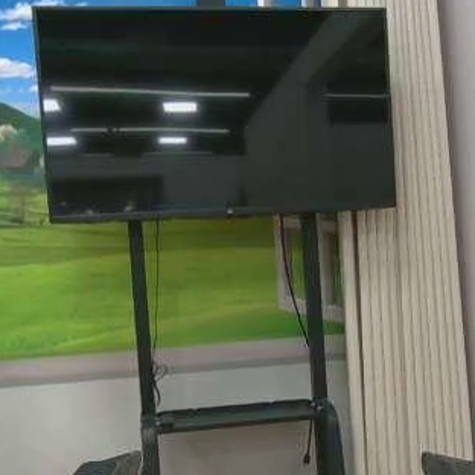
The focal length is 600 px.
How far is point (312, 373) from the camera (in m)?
1.851
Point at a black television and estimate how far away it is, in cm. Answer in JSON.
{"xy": [216, 114], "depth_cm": 163.4}
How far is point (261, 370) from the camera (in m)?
1.936
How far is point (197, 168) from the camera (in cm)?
163.5
